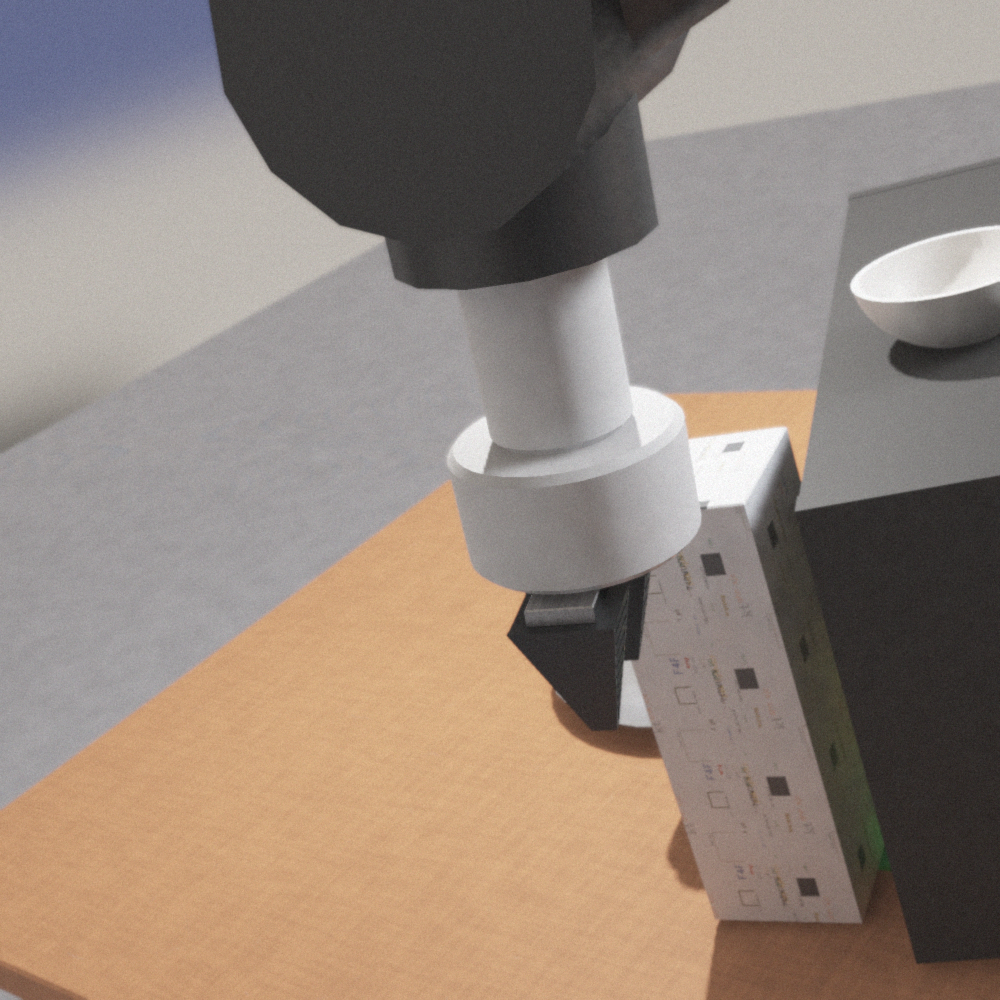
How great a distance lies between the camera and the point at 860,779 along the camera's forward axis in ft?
2.25

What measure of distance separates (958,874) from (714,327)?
3391mm

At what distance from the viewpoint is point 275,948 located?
790 mm

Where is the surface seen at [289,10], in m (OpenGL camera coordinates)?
(-0.053, 0.122, -0.385)

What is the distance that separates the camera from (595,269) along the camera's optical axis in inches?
17.43

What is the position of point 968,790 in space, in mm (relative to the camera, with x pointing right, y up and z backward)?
(180, -112, -592)

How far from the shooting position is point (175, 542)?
12.240 ft

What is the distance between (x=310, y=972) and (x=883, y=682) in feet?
1.12

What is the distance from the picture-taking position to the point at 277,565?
11.085 ft

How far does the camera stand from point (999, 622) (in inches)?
21.97

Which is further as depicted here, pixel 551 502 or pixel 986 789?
pixel 986 789

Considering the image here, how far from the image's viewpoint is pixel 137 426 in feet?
15.91

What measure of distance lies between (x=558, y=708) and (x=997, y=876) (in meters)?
0.35

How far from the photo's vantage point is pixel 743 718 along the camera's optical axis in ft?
2.10

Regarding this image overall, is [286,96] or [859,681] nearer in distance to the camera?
[286,96]

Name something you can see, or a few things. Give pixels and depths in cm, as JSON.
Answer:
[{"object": "box", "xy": [756, 700], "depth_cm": 63.2}]

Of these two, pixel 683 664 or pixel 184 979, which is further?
pixel 184 979

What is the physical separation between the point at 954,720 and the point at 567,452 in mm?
218
